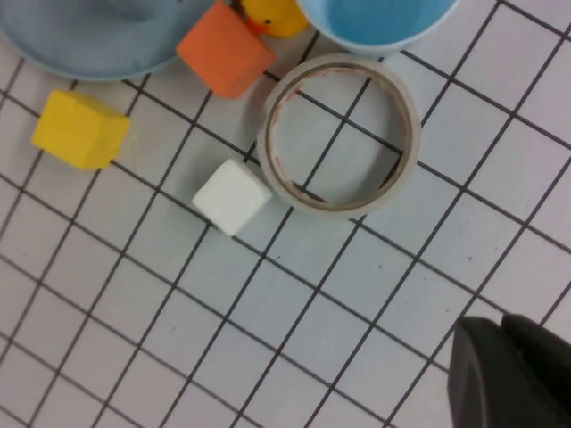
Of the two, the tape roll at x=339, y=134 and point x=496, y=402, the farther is the tape roll at x=339, y=134.
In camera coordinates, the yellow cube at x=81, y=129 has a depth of 0.320 metres.
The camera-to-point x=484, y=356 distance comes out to 0.094 metres.
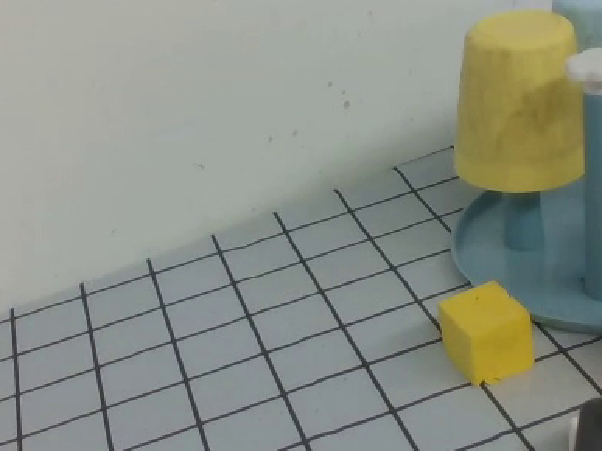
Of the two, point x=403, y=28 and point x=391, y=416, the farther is point x=403, y=28.
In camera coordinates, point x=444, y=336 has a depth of 0.506 metres.
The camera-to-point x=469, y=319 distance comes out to 0.480 metres.
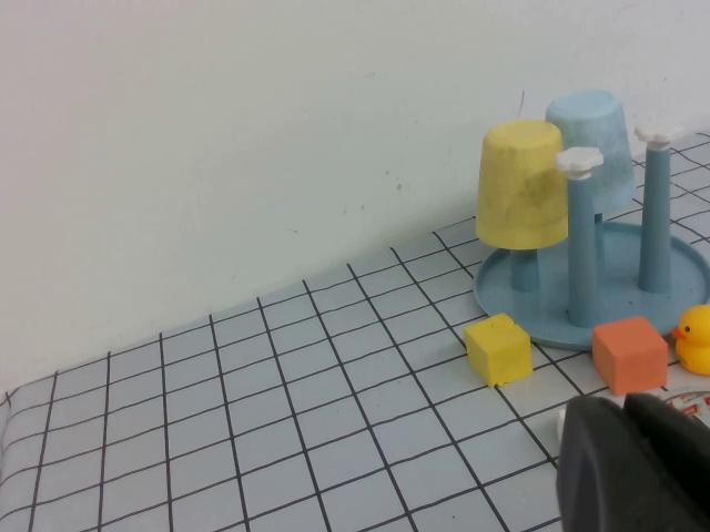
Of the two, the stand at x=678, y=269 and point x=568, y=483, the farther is the stand at x=678, y=269.
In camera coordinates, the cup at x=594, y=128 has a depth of 0.515 metres.
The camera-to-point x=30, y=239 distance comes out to 0.554 metres.
